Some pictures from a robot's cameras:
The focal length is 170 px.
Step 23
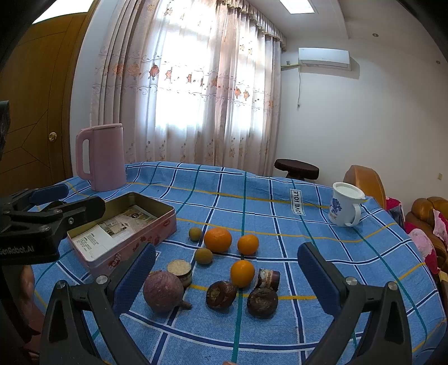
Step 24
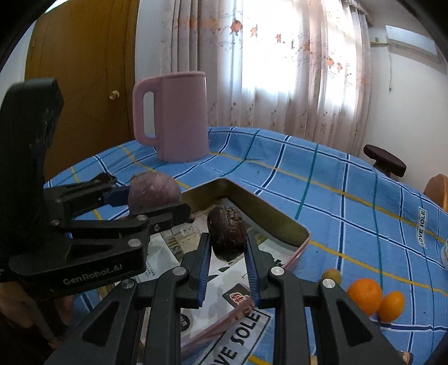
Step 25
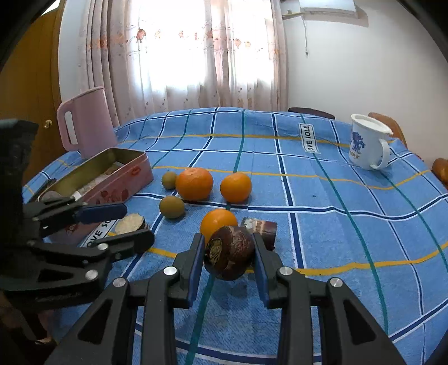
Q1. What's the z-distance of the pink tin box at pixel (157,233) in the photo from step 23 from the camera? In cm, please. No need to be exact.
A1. Around 28 cm

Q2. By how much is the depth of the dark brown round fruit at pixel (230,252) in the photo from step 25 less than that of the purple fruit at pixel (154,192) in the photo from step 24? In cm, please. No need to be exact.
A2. 3 cm

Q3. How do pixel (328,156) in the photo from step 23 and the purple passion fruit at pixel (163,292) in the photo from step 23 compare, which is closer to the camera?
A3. The purple passion fruit at pixel (163,292) in the photo from step 23

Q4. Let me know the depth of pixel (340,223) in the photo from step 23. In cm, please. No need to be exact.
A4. Around 38 cm

